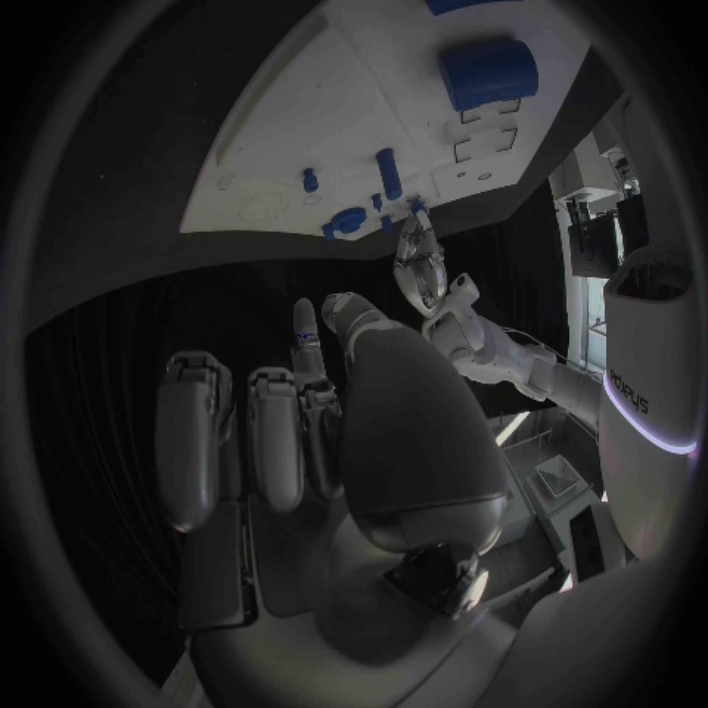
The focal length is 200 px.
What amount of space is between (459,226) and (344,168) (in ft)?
1.915

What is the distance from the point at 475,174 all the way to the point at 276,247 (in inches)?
13.80

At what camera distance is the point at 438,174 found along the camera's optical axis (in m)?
0.214

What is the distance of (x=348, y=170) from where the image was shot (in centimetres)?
16.5

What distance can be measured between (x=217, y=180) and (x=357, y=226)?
235 millimetres

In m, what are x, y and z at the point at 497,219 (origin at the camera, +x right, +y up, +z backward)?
(0.521, 0.378, -0.519)

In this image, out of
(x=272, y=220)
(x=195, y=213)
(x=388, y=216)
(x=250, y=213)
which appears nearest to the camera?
(x=195, y=213)

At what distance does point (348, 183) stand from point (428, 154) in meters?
0.096

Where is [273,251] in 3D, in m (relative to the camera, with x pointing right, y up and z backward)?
(-0.149, 0.161, -0.355)

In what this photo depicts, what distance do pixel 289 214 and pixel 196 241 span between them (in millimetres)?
128

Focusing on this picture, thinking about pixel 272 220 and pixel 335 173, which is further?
pixel 272 220

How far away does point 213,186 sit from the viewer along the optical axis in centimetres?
12.7

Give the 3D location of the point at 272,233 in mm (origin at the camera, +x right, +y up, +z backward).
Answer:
(-121, 151, -277)

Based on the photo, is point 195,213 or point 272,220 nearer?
point 195,213

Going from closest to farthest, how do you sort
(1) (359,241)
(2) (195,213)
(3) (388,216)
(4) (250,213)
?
(2) (195,213) < (4) (250,213) < (3) (388,216) < (1) (359,241)

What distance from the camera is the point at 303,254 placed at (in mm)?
443

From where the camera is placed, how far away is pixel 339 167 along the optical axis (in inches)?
6.14

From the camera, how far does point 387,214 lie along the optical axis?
334 mm

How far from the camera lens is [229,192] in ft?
0.479

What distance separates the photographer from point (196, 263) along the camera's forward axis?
0.809 ft

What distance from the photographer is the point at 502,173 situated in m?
0.205

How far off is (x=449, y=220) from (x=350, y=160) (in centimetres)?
46.1

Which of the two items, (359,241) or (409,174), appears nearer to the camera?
(409,174)
